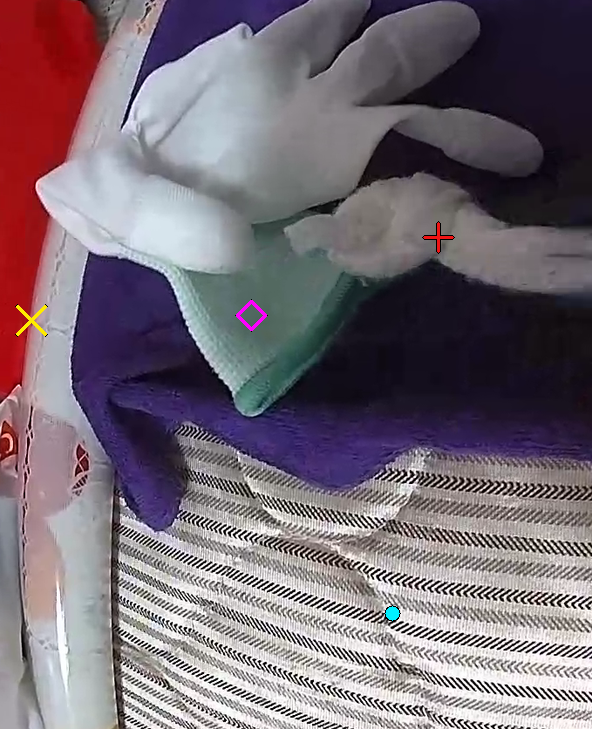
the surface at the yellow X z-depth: 20.0 cm
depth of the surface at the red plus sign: 11.3 cm
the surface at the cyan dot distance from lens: 15.1 cm
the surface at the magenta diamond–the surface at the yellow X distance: 11.8 cm
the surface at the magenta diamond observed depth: 13.3 cm
